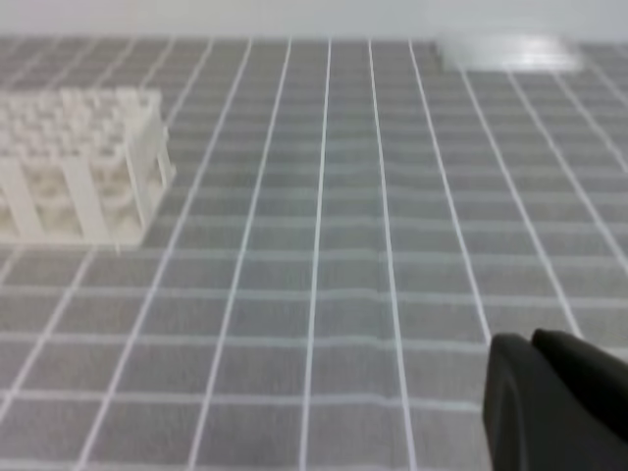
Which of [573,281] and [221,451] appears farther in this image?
[573,281]

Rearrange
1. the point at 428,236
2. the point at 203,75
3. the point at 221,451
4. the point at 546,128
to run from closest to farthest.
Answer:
1. the point at 221,451
2. the point at 428,236
3. the point at 546,128
4. the point at 203,75

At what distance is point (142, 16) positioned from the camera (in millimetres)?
734

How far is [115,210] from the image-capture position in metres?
0.39

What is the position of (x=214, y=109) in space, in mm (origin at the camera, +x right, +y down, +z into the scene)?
(-83, -134, 559)

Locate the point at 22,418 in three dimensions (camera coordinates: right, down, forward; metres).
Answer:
(-0.130, 0.077, 0.278)

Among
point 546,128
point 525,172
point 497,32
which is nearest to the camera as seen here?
point 525,172

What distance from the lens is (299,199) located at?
42.9cm

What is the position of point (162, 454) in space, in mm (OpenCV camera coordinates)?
(-61, 88, 261)

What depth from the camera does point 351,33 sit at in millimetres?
724

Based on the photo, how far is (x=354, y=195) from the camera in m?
0.43

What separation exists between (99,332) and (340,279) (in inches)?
5.43

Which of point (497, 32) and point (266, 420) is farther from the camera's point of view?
point (497, 32)

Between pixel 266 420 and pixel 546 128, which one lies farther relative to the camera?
pixel 546 128

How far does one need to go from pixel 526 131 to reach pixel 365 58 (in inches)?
8.90

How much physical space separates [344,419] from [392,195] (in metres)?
0.20

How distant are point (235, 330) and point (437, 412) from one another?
0.371 feet

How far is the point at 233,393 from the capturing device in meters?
0.29

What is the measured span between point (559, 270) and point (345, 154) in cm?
19.4

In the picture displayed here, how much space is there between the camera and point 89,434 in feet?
0.89

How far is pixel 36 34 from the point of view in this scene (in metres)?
0.75

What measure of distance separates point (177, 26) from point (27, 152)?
439 millimetres

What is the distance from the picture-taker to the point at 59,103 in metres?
0.41
